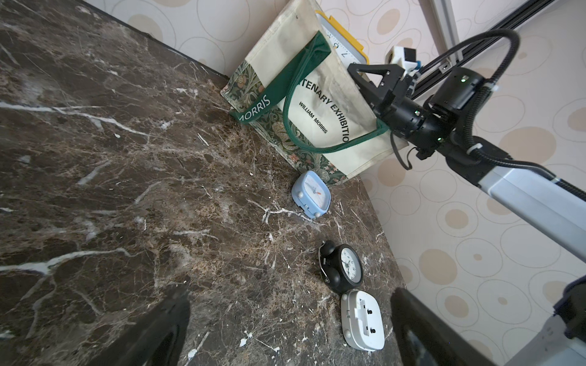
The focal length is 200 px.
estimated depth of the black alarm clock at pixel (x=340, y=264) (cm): 39.5
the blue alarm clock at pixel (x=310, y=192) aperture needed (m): 0.096
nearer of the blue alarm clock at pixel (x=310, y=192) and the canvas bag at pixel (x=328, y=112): canvas bag
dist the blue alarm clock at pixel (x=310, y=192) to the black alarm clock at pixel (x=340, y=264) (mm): 155
